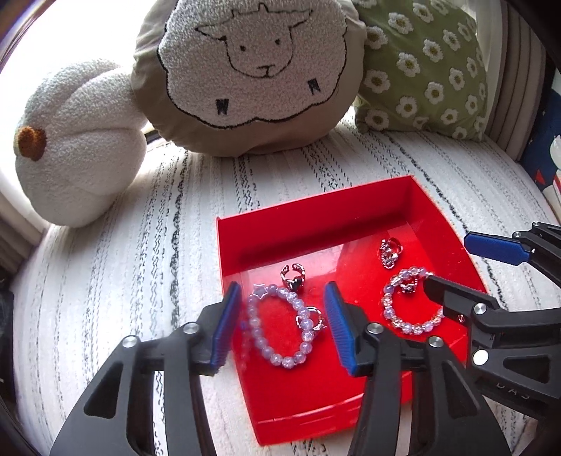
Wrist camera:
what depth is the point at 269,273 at 206 millimeters
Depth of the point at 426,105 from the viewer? 278 millimeters
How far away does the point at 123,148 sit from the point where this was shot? 244 millimeters
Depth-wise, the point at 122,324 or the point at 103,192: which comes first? The point at 122,324
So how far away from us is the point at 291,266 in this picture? 204 millimeters
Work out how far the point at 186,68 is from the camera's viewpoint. 186 millimeters
